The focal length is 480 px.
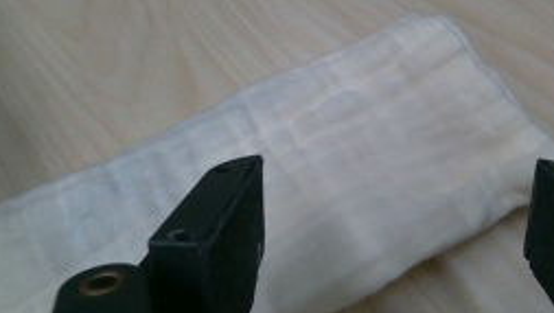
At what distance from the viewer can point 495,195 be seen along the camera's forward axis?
5.45 inches

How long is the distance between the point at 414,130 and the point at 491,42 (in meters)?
0.05

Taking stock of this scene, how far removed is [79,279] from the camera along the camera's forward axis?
0.232ft

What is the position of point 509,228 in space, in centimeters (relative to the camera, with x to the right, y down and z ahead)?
(6.9, 2.2, 13.3)

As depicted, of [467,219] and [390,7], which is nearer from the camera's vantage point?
[467,219]

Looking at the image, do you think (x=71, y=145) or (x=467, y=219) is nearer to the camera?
(x=467, y=219)

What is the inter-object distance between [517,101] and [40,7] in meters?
0.18

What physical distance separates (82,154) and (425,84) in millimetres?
117

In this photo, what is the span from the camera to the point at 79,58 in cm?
18.5

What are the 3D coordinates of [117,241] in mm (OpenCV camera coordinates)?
(-44, 24, 143)

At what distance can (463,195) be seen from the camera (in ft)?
0.46

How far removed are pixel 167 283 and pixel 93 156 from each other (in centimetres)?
10.6

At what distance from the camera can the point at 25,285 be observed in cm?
13.9

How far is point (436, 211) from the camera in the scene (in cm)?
13.9

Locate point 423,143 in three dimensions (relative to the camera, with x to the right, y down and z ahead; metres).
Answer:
(0.048, -0.004, 0.150)

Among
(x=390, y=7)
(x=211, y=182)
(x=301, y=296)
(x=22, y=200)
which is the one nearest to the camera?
(x=211, y=182)

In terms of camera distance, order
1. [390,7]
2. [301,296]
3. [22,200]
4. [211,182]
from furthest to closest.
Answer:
[390,7]
[22,200]
[301,296]
[211,182]

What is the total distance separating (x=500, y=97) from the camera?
0.504ft

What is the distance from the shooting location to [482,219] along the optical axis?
13.6 cm

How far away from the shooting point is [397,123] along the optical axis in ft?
0.51

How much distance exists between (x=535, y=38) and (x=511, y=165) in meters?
0.06
